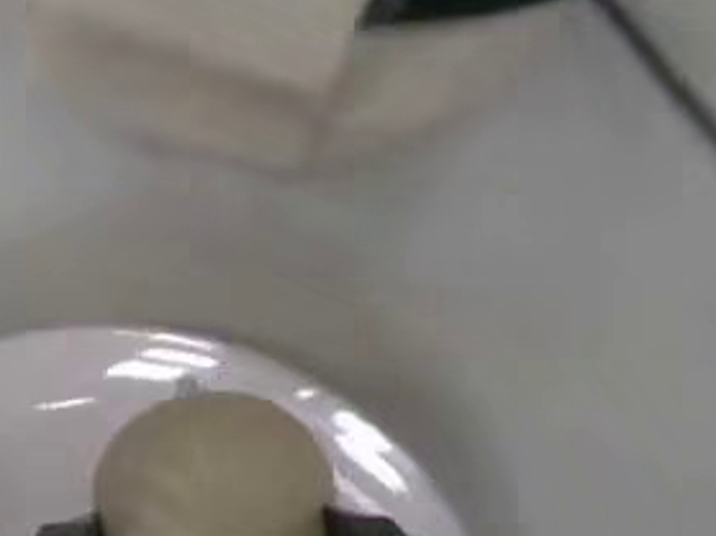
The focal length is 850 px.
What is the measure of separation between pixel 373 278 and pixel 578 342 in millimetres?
93

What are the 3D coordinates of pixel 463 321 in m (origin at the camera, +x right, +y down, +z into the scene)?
(0.043, 0.023, 0.372)

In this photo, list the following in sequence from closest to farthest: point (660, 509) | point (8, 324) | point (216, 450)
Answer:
point (216, 450) < point (8, 324) < point (660, 509)

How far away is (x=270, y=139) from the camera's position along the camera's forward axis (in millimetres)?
364

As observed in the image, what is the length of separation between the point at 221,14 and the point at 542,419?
0.844ft

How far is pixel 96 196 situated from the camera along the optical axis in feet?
1.121

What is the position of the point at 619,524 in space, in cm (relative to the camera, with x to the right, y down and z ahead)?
(10.8, 10.8, 37.2)

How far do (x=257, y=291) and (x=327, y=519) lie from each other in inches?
5.47

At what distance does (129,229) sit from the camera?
0.343m

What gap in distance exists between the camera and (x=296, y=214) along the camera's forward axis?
0.363 m

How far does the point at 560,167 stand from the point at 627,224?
3.8cm

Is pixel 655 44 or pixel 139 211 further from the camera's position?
pixel 655 44

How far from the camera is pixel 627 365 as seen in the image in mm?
387

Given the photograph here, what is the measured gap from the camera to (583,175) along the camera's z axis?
1.313 ft

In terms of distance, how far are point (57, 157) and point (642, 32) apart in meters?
0.268

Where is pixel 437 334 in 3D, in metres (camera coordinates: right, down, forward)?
(0.032, 0.029, 0.368)

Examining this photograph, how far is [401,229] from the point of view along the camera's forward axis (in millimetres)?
373

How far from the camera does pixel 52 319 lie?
327 mm

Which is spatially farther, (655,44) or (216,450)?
(655,44)

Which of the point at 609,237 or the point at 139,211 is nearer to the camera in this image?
the point at 139,211

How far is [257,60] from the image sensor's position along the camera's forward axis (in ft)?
0.549

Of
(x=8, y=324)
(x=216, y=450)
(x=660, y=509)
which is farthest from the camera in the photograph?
(x=660, y=509)

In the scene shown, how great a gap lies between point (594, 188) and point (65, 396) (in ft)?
0.804
